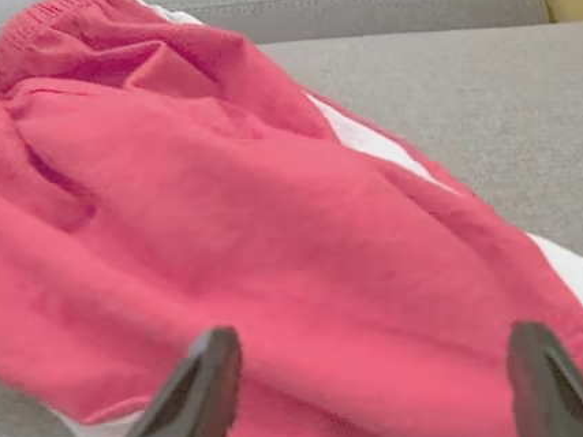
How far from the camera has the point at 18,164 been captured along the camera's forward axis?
24.1cm

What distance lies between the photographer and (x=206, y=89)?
0.294 m

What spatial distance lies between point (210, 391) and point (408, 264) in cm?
7.7

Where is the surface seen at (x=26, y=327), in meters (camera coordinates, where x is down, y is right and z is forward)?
(0.031, -0.074, 0.195)

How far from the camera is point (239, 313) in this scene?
17.2 cm

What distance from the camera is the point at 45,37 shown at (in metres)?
0.305

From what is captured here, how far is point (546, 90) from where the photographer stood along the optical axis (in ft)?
1.064

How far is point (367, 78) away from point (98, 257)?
7.72 inches

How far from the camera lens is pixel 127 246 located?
0.205 metres

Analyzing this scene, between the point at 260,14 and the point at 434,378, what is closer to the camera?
the point at 434,378

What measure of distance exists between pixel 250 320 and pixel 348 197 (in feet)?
0.130

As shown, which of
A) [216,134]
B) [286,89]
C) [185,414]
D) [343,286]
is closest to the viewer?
[185,414]

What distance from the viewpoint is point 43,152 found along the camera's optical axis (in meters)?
0.240

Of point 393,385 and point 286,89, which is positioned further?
point 286,89

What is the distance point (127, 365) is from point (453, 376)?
8.8 cm

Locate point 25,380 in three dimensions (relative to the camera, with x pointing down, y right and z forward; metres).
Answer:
(0.043, -0.071, 0.184)

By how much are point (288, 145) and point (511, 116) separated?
0.491ft

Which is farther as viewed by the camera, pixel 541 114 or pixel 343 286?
pixel 541 114

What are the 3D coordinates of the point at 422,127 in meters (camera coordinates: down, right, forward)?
(-0.040, 0.059, 0.301)

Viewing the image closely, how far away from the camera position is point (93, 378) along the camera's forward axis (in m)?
0.179

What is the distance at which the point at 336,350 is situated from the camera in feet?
0.502

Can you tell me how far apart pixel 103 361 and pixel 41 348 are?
0.75 inches

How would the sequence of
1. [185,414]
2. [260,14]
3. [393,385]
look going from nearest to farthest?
[185,414]
[393,385]
[260,14]
